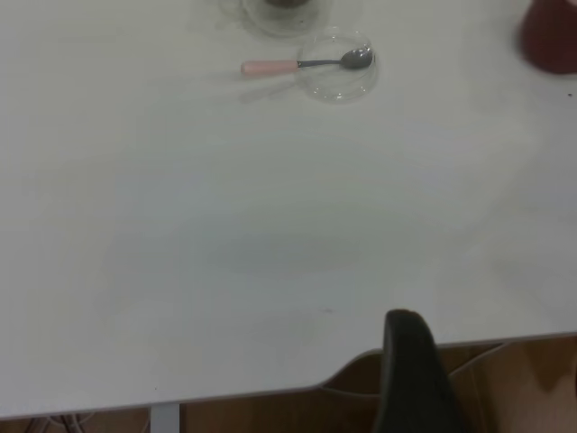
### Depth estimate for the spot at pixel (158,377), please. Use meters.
0.454 m

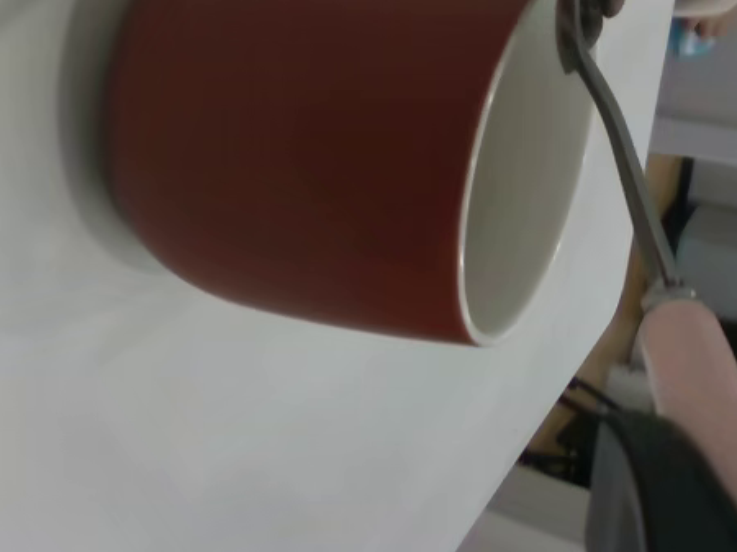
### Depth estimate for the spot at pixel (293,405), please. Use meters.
0.347 m

